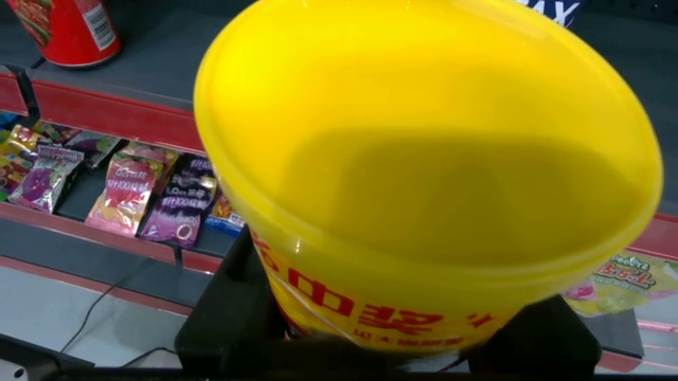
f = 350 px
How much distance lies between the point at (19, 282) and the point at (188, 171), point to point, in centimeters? I'd say 84.9 centimeters.
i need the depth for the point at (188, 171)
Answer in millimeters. 757 millimeters from the camera.
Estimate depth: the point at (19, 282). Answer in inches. It's roughly 44.2 inches from the lens.
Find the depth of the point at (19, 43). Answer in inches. About 14.2 inches.
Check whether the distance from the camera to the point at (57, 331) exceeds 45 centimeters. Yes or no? yes
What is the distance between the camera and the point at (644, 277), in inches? The point at (644, 277) sits about 21.7 inches away.
